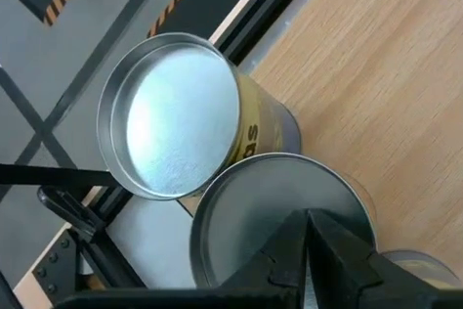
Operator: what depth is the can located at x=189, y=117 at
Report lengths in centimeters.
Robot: Looks like 12.1 cm.
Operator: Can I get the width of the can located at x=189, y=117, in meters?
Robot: Around 0.071 m across.
